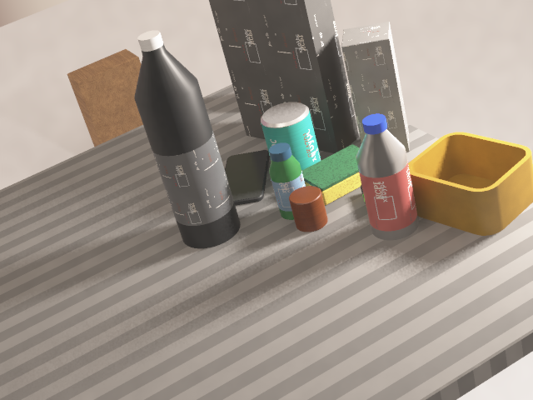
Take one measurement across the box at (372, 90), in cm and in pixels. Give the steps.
Real size ~ 7.2 cm
Endpoints: (351, 94), (400, 86)
Size in pixels = sqrt((400 - 351)**2 + (94 - 86)**2) = 50 px
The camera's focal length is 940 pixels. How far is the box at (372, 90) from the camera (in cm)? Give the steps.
Depth = focal length * real size / size in pixels = 940 * 7.2 / 50 = 135.4 cm
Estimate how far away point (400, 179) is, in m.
1.202
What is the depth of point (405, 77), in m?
3.744
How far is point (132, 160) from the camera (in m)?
1.624
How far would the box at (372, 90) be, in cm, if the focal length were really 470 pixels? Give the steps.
Depth = focal length * real size / size in pixels = 470 * 7.2 / 50 = 67.7 cm
